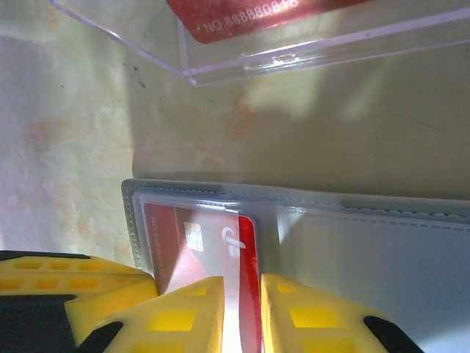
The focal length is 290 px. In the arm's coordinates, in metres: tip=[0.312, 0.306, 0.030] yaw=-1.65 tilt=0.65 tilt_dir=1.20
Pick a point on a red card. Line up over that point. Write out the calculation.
Red card: pixel (246, 239)
Spot straight below the gripper: (249, 282)
Gap right in the image: about 0.000 m
Gap up in the image: about 0.016 m
Image right, in the arm's axes = (cos(yaw), sin(yaw)) = (cos(-1.65), sin(-1.65)) = (-0.079, -0.997)
Image up, in the arm's axes = (-sin(yaw), cos(yaw)) = (0.997, -0.079)
Move = gap right * image right + gap up * image up = 0.000 * (-0.079, -0.997) + 0.016 * (0.997, -0.079) = (0.016, -0.001) m
Goal = tip + move = (0.312, 0.306) + (0.016, -0.001) = (0.328, 0.305) m
Distance to move = sqrt(0.016^2 + (-0.001)^2) = 0.016 m
Already lined up (within 0.02 m)? 0.016 < 0.02, so yes
